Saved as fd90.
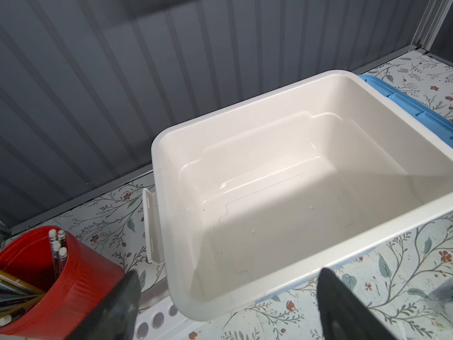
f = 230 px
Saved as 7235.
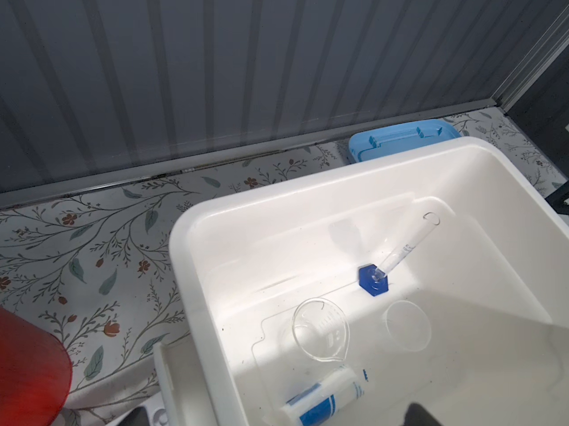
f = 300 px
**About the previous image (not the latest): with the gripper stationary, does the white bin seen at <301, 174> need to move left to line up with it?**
Yes.

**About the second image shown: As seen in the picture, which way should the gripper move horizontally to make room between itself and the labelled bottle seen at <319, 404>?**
Left.

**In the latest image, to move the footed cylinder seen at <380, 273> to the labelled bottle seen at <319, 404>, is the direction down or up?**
Down.

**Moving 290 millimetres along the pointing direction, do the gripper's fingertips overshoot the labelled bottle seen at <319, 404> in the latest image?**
Yes.

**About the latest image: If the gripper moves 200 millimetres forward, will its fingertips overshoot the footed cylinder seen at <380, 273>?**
No.

